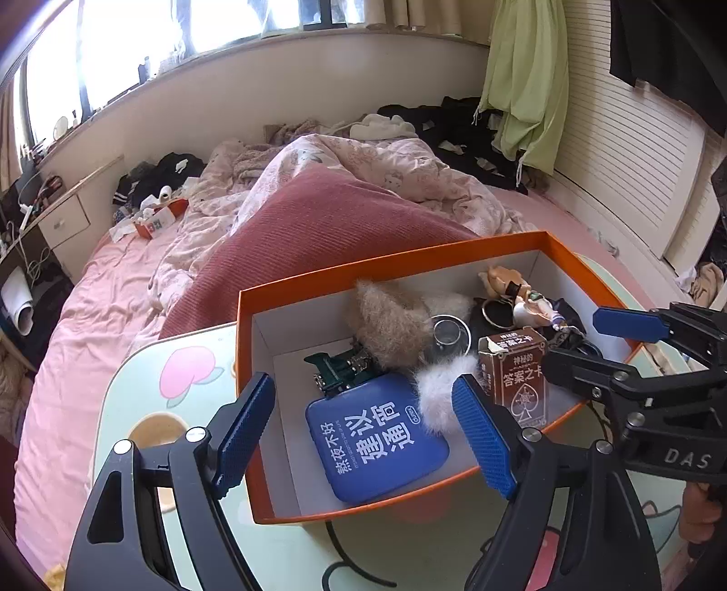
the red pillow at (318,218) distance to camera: 26.9 cm.
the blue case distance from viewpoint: 14.0 cm.
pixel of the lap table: (182,409)
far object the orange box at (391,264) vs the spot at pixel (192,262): The spot at pixel (192,262).
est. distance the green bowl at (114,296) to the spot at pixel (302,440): Not in view.
